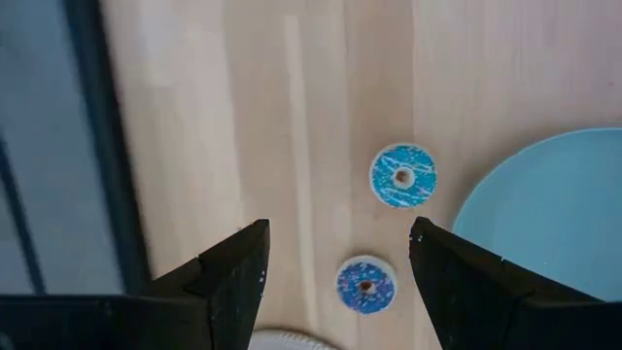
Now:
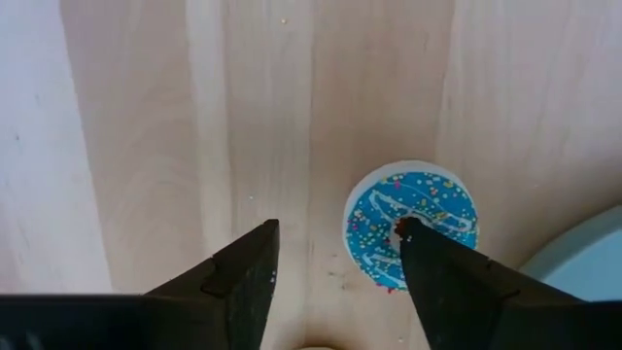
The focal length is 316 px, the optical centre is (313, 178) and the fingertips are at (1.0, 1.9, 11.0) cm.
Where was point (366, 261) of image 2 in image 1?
[382, 192]
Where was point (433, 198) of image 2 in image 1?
[411, 157]
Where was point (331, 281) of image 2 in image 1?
[368, 215]
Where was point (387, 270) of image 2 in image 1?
[393, 196]
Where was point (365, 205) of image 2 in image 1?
[379, 163]
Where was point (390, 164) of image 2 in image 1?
[391, 143]
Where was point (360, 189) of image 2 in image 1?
[377, 155]
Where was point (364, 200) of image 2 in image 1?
[379, 160]
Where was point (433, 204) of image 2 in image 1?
[412, 160]
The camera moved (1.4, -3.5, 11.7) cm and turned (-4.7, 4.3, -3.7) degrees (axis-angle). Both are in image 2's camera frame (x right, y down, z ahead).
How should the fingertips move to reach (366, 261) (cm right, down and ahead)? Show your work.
Same point in image 1: (382, 192)
Lens distortion: small
Corrected for the turn = (382, 192) rotated by (4.7, -4.3, 3.7) degrees = (357, 170)
Shift in y = 170 − 261 = -91 px
Pixels from centre = 170 − 178 = -8 px
Depth = (focal length × move down − pixels from centre × move ahead) ÷ shift = (316 × (-3.5) − (-8) × 11.7) ÷ (-91) = (-1106 − (-93.6)) ÷ (-91) = -1012.4 ÷ (-91) = 11.1 cm
Right of the camera = (x − centre x) × depth ÷ focal length = (366 − 313) × 11.1 ÷ 316 = 1.9 cm
Down from the camera = (y − centre y) × depth ÷ focal length = (261 − 178) × 11.1 ÷ 316 = 2.9 cm
Offset = (right, down, depth) − fingertips = (1.9, 2.9, 11.1) − (1.0, 1.9, 11.0) = (0.9, 1.0, 0.1) cm
Between the fingers? maybe
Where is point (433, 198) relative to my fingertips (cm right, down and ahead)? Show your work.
Same point in image 1: (411, 157)
Lens distortion: small
Corrected for the turn = (411, 157) rotated by (4.7, -4.3, 3.7) degrees = (388, 137)
Shift in y = 137 − 198 = -61 px
Pixels from centre = 137 − 178 = -41 px
Depth = (focal length × move down − pixels from centre × move ahead) ÷ shift = (316 × (-3.5) − (-41) × 11.7) ÷ (-61) = (-1106 − (-479.7)) ÷ (-61) = -626.3 ÷ (-61) = 10.3 cm
Right of the camera = (x − centre x) × depth ÷ focal length = (433 − 313) × 10.3 ÷ 316 = 3.9 cm
Down from the camera = (y − centre y) × depth ÷ focal length = (198 − 178) × 10.3 ÷ 316 = 0.7 cm
Offset = (right, down, depth) − fingertips = (3.9, 0.7, 10.3) − (1.0, 1.9, 11.0) = (2.9, -1.2, -0.7) cm
Between the fingers? maybe
